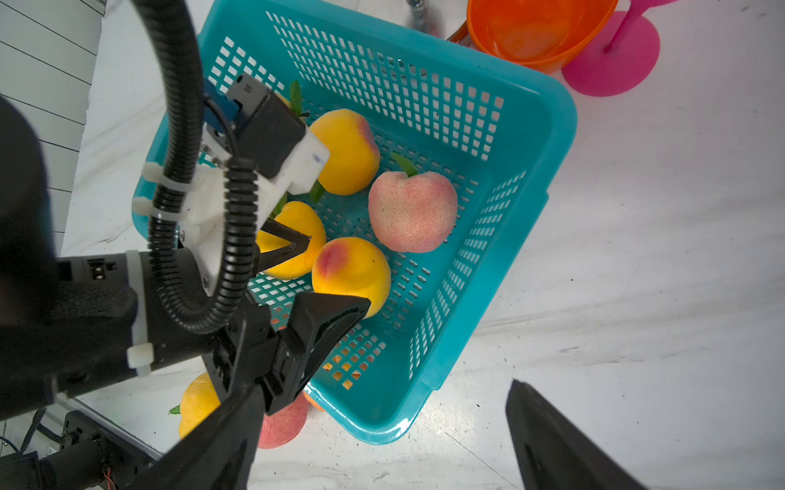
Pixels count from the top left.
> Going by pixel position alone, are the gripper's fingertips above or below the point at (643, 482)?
Above.
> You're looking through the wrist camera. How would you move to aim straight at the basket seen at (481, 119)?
Right 76 millimeters and up 73 millimeters.
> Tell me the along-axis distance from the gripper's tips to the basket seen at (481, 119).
178 millimeters.
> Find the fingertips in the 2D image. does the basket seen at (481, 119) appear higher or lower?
Higher.
